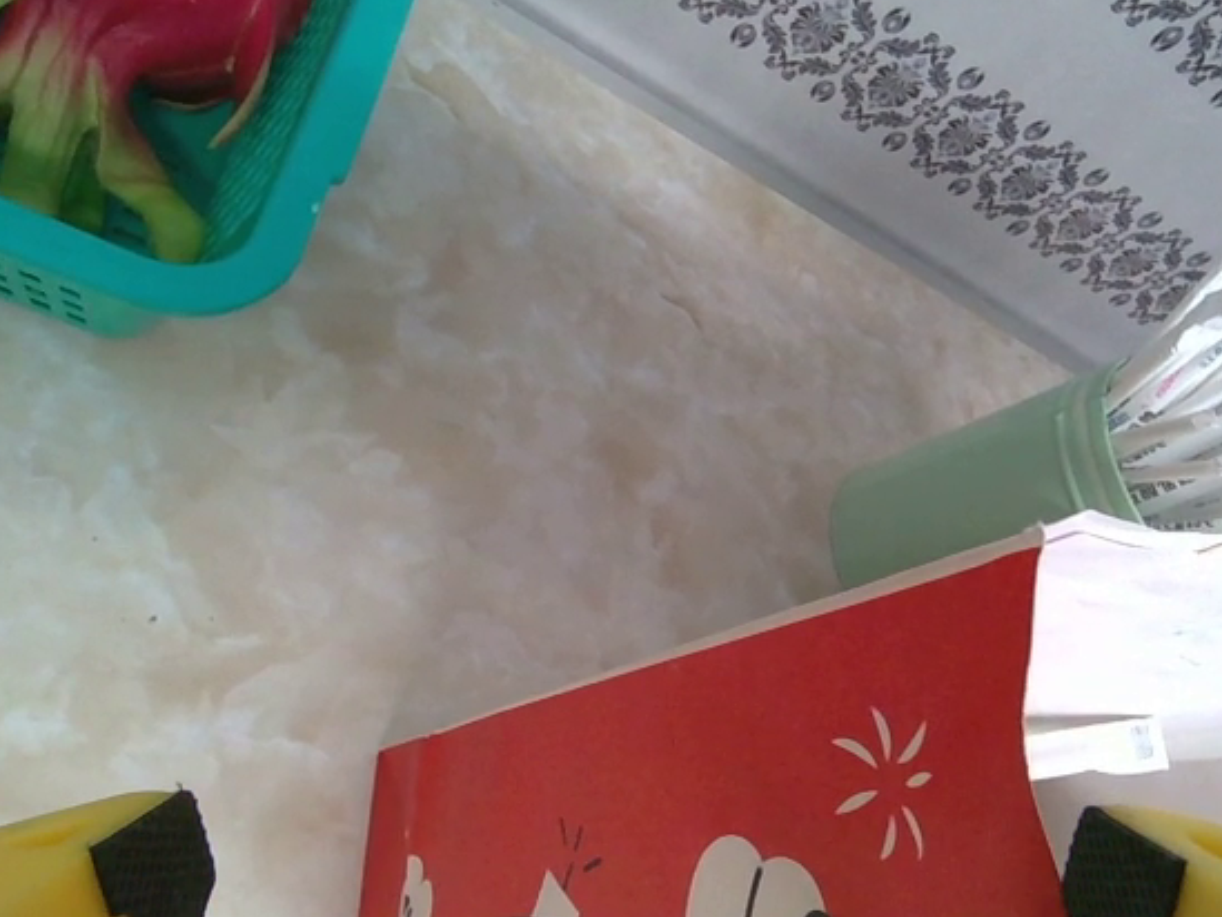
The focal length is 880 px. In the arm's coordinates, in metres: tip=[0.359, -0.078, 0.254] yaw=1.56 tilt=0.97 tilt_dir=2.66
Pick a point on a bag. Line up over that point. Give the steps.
Bag: pixel (713, 851)
Spot straight below the gripper: (223, 853)
Offset right in the picture: about 0.046 m
Offset up in the picture: about -0.001 m
Picture right, in the arm's axes = (cos(yaw), sin(yaw)) = (cos(1.56), sin(1.56)) = (0.011, 1.000)
Picture up, in the arm's axes = (-sin(yaw), cos(yaw)) = (-1.000, 0.011)
Move = offset right * picture right + offset up * picture up = 0.046 * (0.011, 1.000) + (-0.001) * (-1.000, 0.011) = (0.002, 0.046) m
Goal = tip + move = (0.359, -0.078) + (0.002, 0.046) = (0.361, -0.032) m
Length of the move = sqrt(0.002^2 + 0.046^2) = 0.046 m
Lined up already (within 0.02 m)? 0.046 >= 0.02, so no
